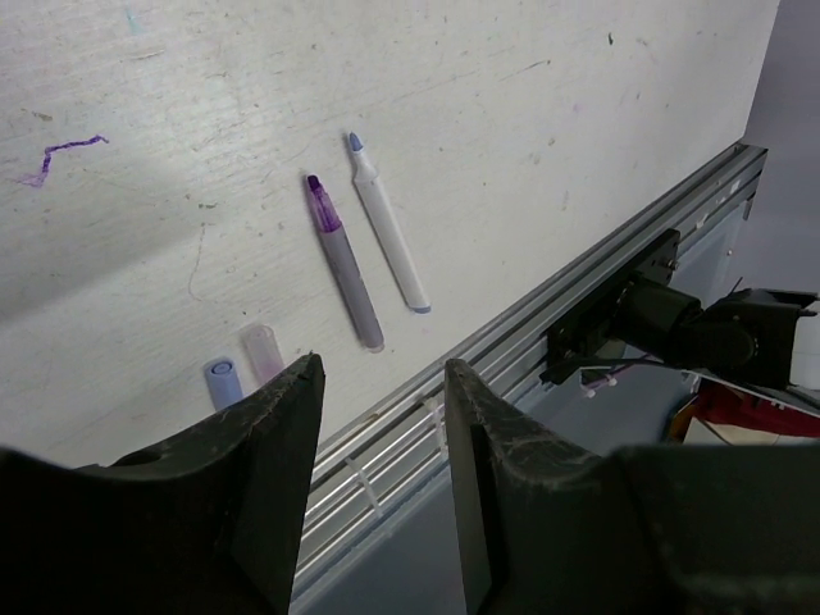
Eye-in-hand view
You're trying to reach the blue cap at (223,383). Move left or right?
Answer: left
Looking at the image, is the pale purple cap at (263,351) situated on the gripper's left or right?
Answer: left
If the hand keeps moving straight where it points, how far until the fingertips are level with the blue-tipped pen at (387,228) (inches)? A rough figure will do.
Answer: 4 in
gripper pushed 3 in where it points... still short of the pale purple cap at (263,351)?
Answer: no
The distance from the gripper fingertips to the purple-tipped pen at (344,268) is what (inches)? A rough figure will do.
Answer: 4 in
